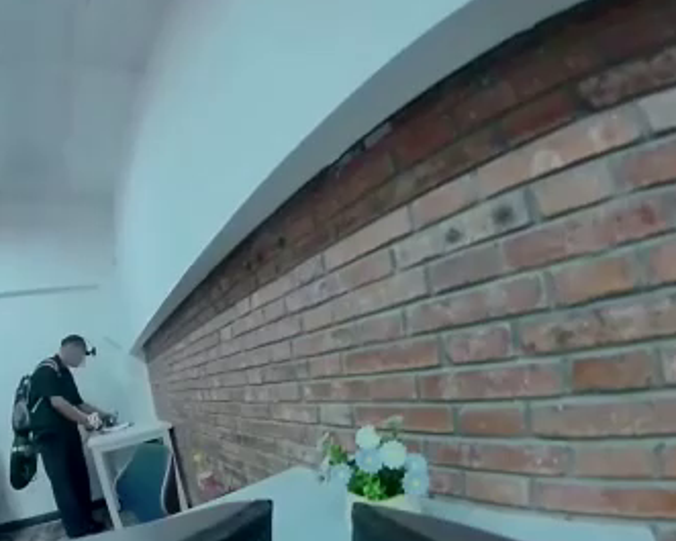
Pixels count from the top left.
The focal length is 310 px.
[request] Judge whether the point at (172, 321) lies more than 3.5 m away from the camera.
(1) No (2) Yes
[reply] 1
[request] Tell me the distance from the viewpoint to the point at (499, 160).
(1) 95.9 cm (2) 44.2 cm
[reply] 2
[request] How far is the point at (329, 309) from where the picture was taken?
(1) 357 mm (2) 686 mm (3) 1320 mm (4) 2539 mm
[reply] 2
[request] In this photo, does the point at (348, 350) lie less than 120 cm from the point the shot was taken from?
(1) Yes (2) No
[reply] 1
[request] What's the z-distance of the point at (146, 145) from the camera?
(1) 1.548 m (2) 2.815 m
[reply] 1
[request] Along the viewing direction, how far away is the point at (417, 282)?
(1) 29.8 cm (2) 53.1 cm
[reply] 2
